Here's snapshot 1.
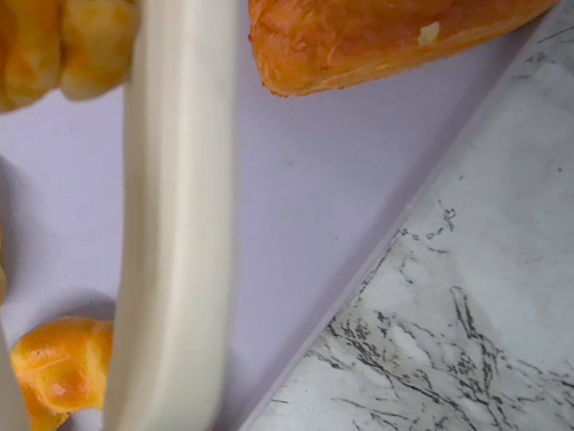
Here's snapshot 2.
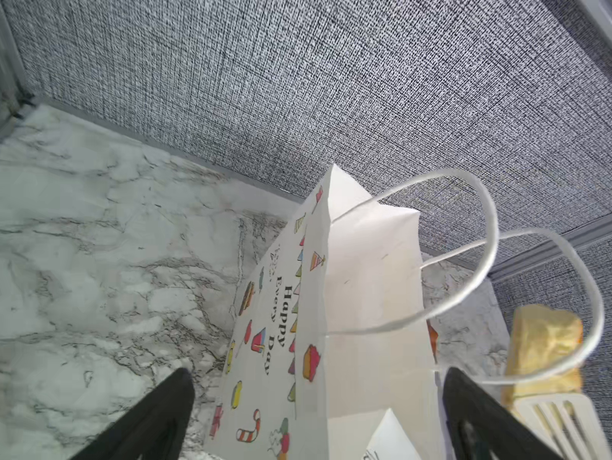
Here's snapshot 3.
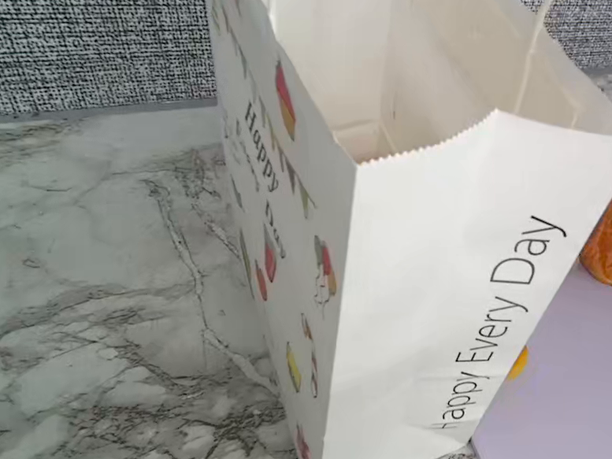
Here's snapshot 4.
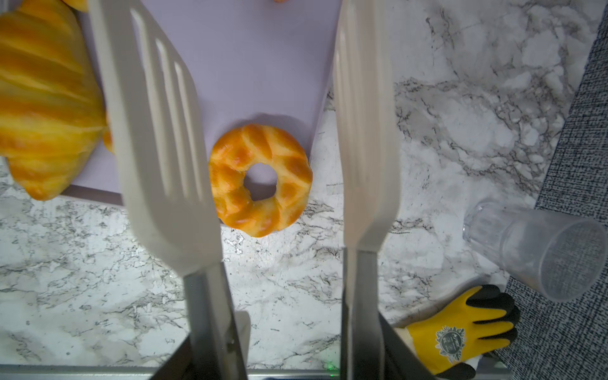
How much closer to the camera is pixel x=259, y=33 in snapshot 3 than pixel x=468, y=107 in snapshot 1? 48 mm
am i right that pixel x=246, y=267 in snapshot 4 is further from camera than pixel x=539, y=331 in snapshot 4 no
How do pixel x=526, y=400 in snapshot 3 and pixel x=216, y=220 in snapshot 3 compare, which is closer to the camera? pixel x=526, y=400 in snapshot 3
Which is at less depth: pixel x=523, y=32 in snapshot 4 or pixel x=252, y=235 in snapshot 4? pixel x=252, y=235 in snapshot 4
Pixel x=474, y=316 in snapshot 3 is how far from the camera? about 235 mm
